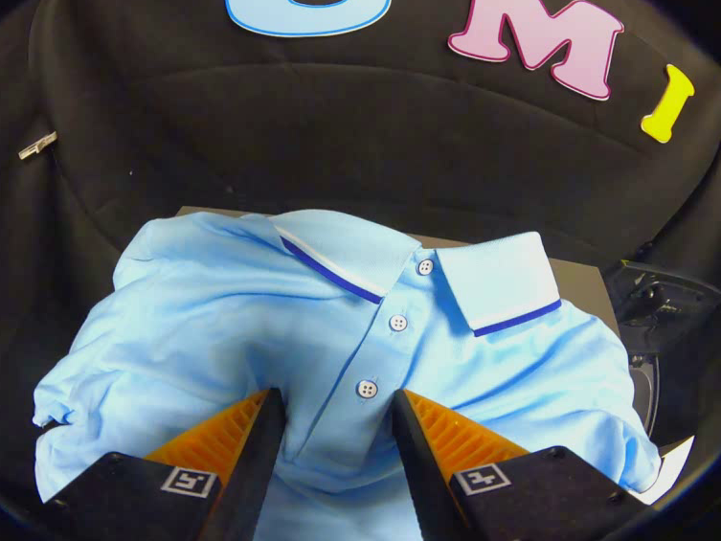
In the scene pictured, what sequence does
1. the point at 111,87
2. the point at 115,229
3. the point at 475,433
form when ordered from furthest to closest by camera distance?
the point at 115,229 > the point at 111,87 > the point at 475,433

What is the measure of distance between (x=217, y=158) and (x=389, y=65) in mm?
426

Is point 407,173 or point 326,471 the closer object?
point 326,471

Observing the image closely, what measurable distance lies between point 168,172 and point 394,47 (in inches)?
23.40

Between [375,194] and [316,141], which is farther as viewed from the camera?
[375,194]

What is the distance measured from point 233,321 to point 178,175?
687mm

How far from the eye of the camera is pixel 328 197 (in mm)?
722

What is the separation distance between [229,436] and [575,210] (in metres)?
0.928

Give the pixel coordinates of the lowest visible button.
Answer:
(367, 387)

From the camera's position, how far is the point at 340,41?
401 mm

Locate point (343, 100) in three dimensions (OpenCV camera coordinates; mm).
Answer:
(-26, -368, 509)

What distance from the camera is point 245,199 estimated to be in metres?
0.716

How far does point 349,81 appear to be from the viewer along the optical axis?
47.6cm

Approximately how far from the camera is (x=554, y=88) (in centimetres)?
43.5

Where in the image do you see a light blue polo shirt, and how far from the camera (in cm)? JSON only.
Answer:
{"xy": [196, 327], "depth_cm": 13.6}

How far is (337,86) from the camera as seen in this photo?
485 millimetres

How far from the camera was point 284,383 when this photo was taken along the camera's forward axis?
0.129 metres

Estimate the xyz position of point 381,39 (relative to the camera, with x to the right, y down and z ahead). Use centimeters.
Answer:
(4.7, -45.9, 39.9)

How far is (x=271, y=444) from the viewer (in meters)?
0.100
